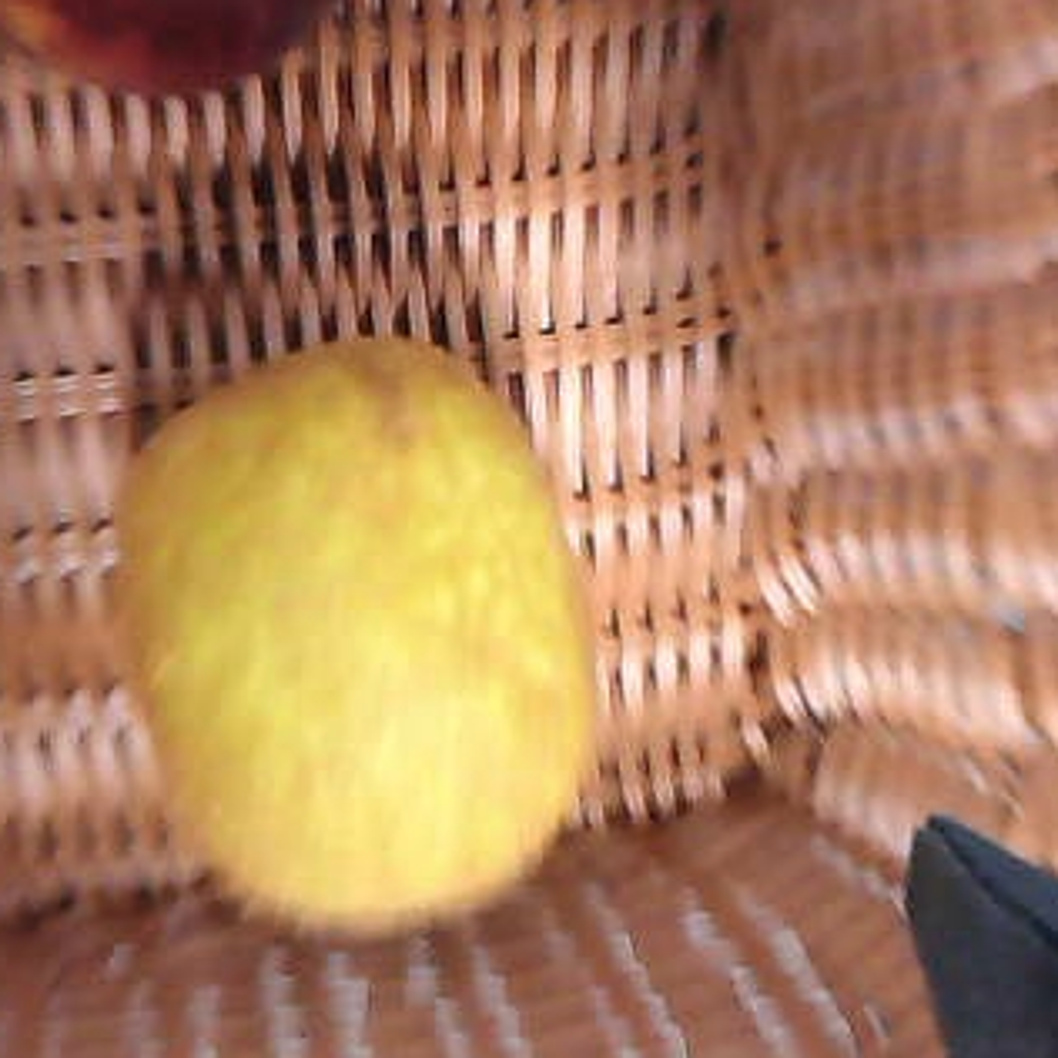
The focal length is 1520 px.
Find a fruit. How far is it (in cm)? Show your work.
Pixel: (353, 617)
Opposite edges: (280, 363), (440, 912)
Span in pixels = √((440 - 280)² + (912 - 363)²) = 572 px
Physical span ≈ 7.0 cm
Distance from the camera = focal length · physical span / span in pixels = 1520 · 7.0 / 572 = 18.6 cm
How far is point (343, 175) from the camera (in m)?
0.22
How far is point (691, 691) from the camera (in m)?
0.23
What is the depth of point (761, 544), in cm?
22.4
